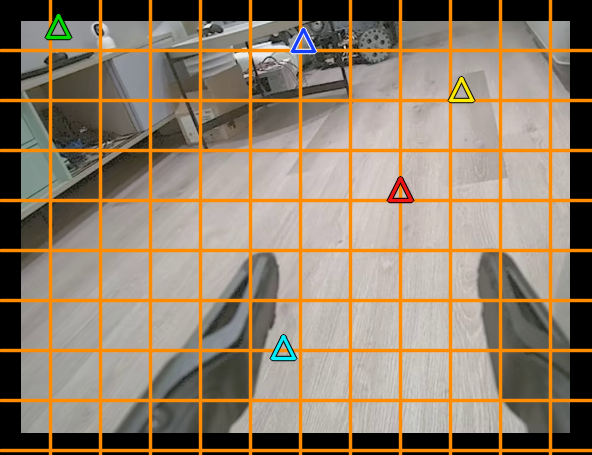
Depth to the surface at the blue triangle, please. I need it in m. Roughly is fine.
It's about 3.6 m away.
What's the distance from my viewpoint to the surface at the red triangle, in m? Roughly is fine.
Roughly 1.4 m.
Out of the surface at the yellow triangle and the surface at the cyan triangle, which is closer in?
The surface at the cyan triangle is the nearer one.
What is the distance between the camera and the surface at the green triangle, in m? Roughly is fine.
I'd estimate 2.5 m.
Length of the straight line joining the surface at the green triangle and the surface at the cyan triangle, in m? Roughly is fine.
Somewhere around 2.2 m.
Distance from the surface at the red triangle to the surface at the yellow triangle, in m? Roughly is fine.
I'd say 0.9 m.
